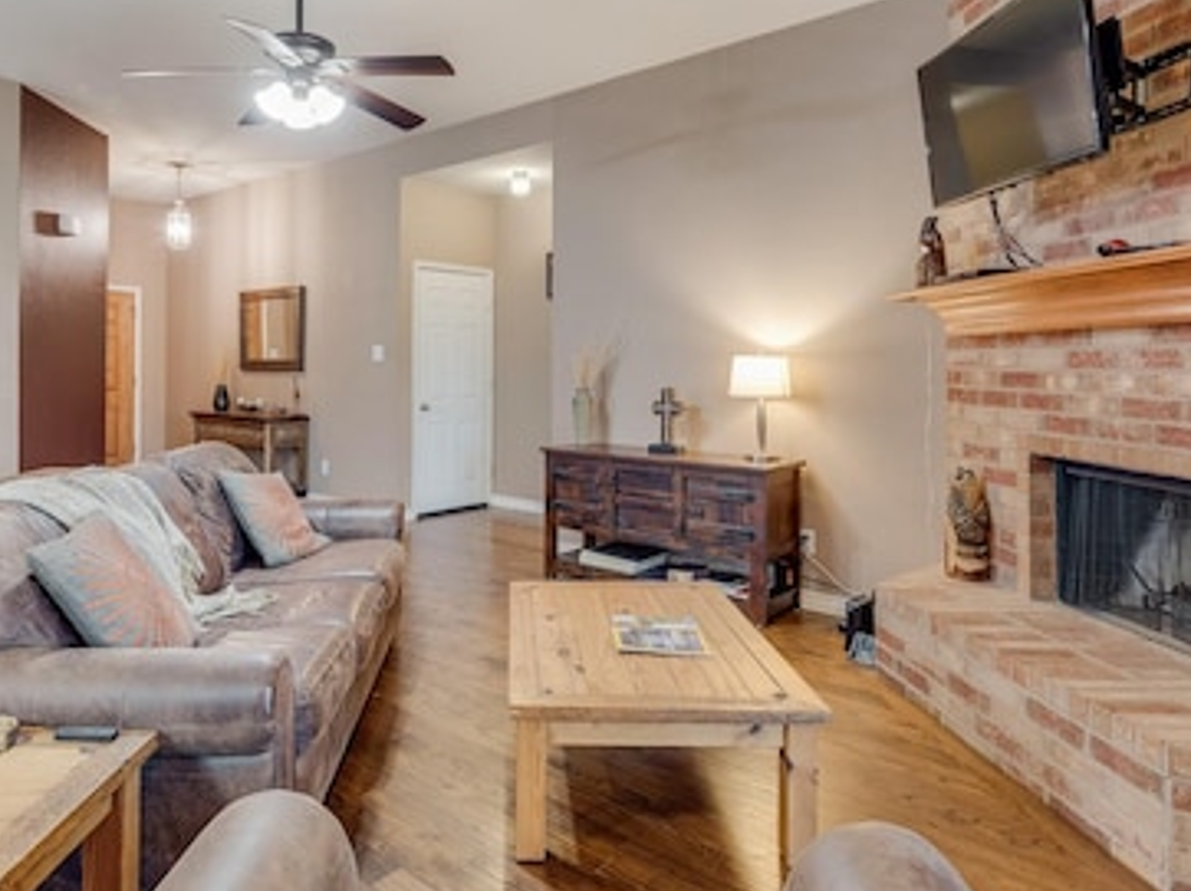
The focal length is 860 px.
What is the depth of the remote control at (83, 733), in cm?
160.6
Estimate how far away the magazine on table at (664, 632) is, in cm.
231.9
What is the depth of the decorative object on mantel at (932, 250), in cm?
340.0
